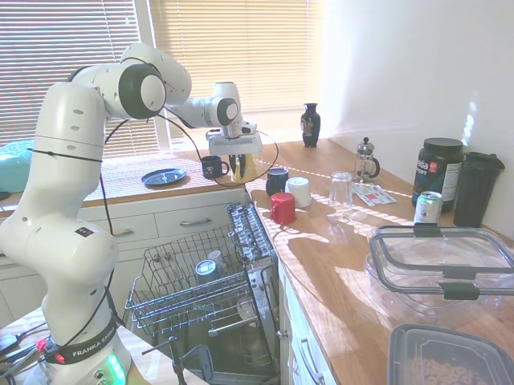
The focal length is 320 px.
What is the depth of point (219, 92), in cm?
99.8
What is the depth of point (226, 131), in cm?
108.6
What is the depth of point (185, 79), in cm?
76.8
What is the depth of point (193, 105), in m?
0.99
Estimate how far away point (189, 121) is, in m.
1.01
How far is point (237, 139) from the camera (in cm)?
112.3
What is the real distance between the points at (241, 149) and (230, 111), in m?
0.17
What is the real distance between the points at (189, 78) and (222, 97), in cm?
20.3
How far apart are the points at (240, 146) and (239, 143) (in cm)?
1.2
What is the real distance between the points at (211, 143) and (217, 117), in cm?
19.5
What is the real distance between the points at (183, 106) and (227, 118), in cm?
14.1
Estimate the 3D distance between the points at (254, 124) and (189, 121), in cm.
23.0
